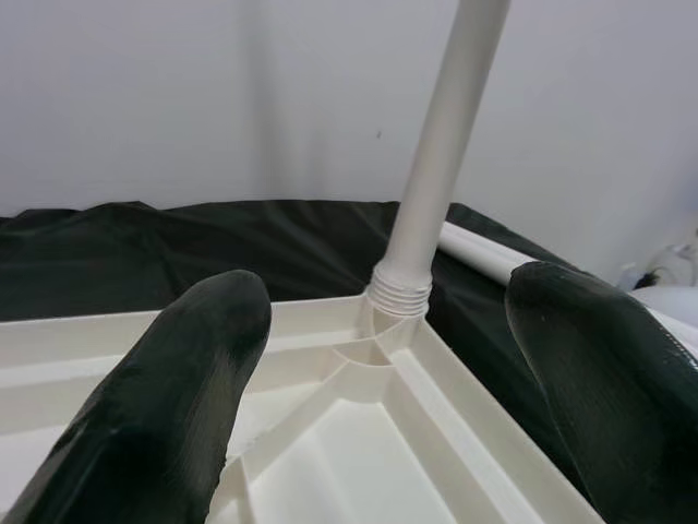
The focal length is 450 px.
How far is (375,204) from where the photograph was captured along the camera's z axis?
0.638 m

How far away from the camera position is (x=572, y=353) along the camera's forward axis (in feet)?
0.256

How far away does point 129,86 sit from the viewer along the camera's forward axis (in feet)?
1.375

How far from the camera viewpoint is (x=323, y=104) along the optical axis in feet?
1.758

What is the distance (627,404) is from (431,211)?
0.819 ft

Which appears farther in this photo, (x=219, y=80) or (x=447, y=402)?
(x=219, y=80)

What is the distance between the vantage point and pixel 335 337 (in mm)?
341

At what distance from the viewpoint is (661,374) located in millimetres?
61

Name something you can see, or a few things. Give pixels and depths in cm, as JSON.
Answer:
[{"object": "screwed-in leg", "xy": [435, 164], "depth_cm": 29.5}]

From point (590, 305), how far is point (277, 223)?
0.481m

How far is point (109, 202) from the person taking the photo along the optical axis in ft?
1.507

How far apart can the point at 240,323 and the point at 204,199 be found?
18.35 inches

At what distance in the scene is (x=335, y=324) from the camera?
345mm

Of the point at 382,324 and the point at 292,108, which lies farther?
the point at 292,108

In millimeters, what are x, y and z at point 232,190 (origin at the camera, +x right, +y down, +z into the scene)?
(-143, -84, 528)

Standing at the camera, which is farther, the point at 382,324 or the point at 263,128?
the point at 263,128

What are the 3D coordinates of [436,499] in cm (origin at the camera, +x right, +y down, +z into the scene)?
(4.8, 13.6, 25.2)

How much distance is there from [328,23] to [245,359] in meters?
0.498
